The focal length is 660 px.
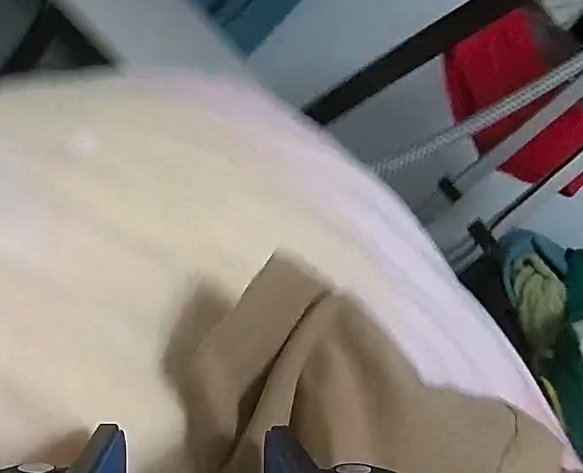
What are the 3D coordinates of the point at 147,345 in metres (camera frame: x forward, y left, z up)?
(0.204, 0.046, -0.035)

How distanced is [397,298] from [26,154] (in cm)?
20.3

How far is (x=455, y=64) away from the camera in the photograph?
1.147 meters

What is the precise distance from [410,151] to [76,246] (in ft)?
2.834

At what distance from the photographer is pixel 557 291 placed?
4.267ft

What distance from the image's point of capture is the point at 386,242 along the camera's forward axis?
37.6cm

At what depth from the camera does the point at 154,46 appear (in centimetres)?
95.2

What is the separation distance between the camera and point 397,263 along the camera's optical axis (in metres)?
0.371

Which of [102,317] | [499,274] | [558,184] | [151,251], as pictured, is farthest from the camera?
[499,274]

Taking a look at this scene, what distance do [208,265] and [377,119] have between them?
1.293m

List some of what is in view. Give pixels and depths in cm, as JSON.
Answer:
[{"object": "sleeve", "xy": [280, 349], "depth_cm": 20.3}]

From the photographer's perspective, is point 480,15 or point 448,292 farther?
point 480,15

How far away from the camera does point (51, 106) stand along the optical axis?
0.909 feet

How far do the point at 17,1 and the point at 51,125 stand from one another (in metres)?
1.524

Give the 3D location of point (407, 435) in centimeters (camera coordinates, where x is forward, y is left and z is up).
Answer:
(20.7, -3.9, -6.5)

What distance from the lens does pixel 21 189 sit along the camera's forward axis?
218mm

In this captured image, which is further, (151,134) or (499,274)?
(499,274)

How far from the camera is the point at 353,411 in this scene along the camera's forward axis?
0.202 metres
